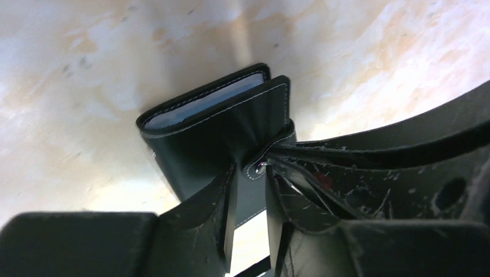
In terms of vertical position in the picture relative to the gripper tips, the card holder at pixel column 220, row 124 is further up.
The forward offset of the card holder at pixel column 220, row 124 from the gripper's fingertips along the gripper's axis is 0.006 m.
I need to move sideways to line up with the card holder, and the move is 0.015 m left.
